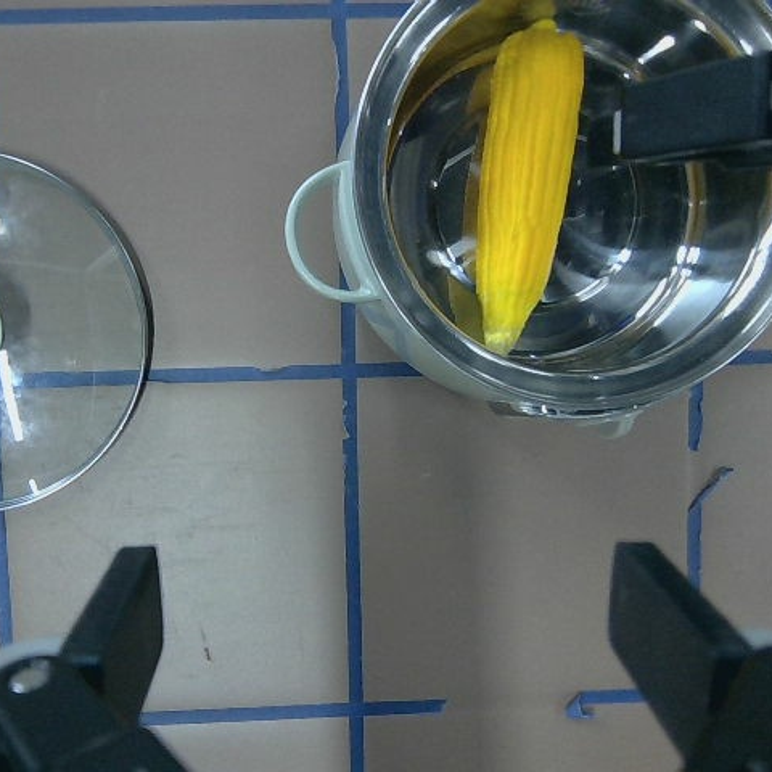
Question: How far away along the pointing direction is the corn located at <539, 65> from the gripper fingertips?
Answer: Around 11.3 in to go.

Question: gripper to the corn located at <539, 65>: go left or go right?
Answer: Right!

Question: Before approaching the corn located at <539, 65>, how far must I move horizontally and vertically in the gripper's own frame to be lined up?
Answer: It's 3.8 in to the right and 6.1 in up.

